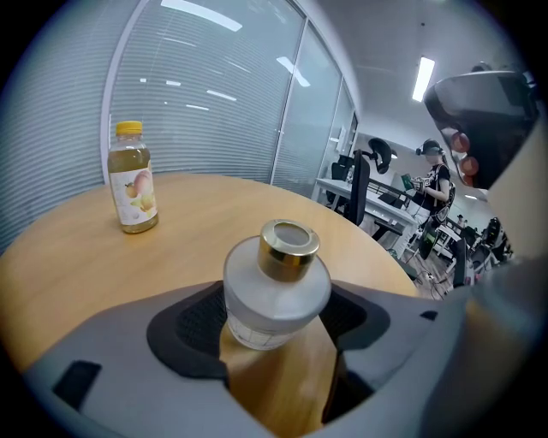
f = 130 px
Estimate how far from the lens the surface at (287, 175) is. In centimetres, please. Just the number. 130.1
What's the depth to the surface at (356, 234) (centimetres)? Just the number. 30.7
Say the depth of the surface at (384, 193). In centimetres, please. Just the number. 115.7
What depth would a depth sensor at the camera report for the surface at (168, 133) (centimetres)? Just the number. 43.7
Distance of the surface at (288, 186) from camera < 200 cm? yep
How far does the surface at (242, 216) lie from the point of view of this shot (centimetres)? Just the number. 28.3
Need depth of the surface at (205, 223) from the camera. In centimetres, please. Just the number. 22.8
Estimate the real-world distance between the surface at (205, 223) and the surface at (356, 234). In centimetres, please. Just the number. 35.7
